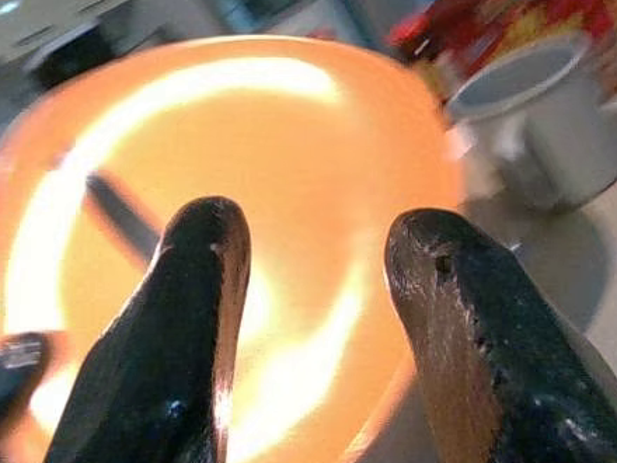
Report the depth value at point 319,312. Answer in cm. Answer: Roughly 21.9 cm.
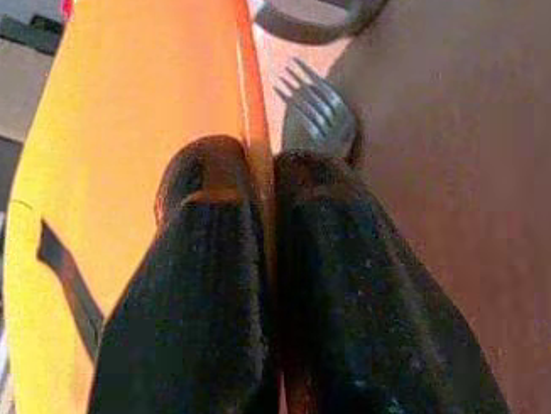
Report the depth value at point 374,53. Answer in cm. Answer: Roughly 29.5 cm.
